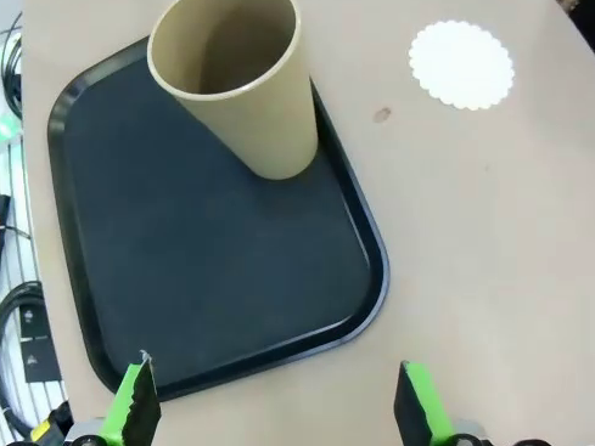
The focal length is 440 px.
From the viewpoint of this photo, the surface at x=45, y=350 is 504 mm away.
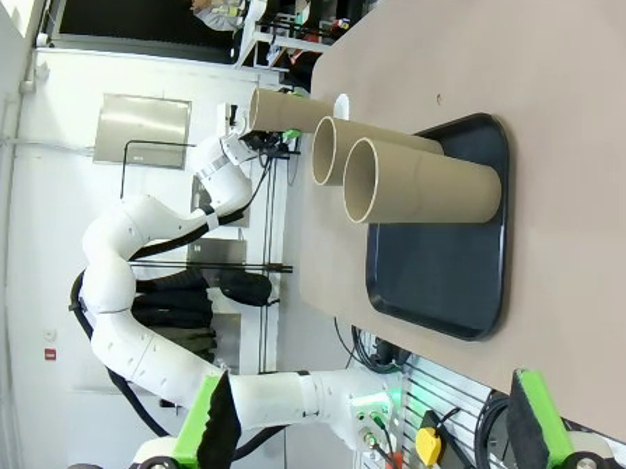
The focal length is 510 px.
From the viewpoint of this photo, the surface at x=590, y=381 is 387 mm away.
